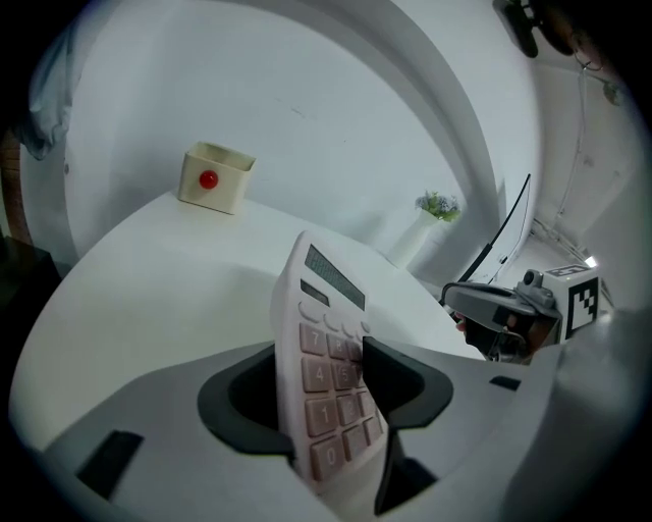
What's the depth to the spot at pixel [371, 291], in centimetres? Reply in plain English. From where the picture was taken, the spot at pixel [371, 291] is about 30.9 centimetres away.
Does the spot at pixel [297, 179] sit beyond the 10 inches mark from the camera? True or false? true
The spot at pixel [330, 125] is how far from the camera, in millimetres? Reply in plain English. The distance between the lens and the spot at pixel [330, 125] is 397 millimetres.
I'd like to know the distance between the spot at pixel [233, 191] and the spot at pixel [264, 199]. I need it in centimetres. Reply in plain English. Taking depth into account, the spot at pixel [233, 191] and the spot at pixel [264, 199] are 27.0 centimetres apart.
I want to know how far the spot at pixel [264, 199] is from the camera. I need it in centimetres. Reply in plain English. In this image, the depth of the spot at pixel [264, 199] is roughly 47.7 centimetres.
